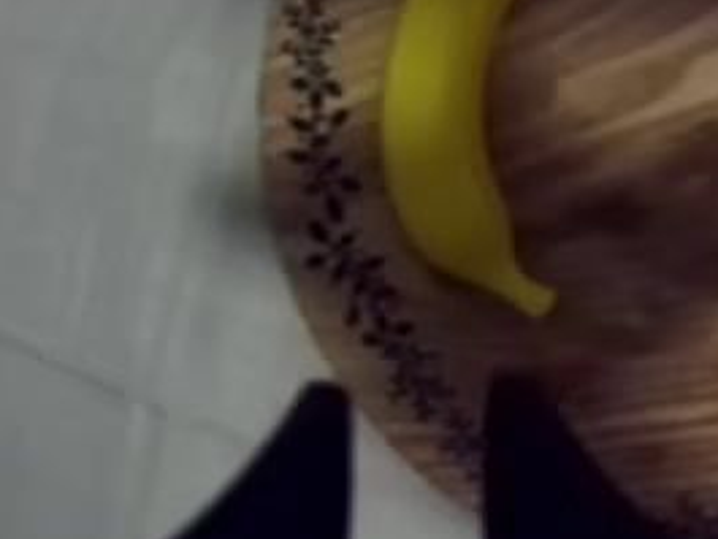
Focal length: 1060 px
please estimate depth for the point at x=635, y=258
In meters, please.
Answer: Maybe 0.33 meters.
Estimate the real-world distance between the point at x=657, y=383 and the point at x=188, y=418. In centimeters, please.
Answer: roughly 17 centimeters
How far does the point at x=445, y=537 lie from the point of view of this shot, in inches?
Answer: 14 inches, roughly.
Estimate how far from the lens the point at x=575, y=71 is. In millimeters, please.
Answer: Depth: 333 millimeters.
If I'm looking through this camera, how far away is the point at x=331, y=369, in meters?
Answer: It's roughly 0.37 meters from the lens.
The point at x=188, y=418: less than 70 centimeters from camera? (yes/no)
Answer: yes
